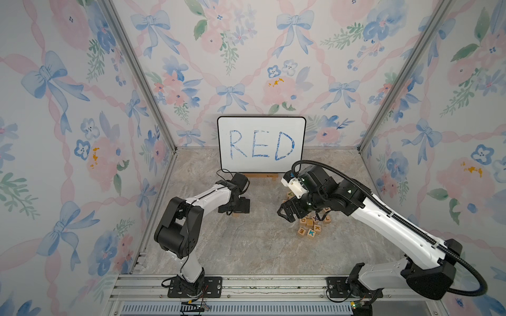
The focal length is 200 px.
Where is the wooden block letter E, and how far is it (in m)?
(301, 231), 0.875 m
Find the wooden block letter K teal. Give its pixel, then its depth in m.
(310, 233), 0.869 m
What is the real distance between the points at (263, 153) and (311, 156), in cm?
36.0
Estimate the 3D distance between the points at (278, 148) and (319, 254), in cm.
51.8
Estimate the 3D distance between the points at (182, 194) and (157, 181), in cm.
20.6
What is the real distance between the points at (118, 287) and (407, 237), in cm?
99.0
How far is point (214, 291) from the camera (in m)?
0.749
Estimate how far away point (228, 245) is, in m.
0.864
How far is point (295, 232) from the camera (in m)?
0.898
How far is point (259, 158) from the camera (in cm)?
101.2
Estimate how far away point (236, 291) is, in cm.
75.4
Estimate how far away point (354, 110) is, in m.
1.062
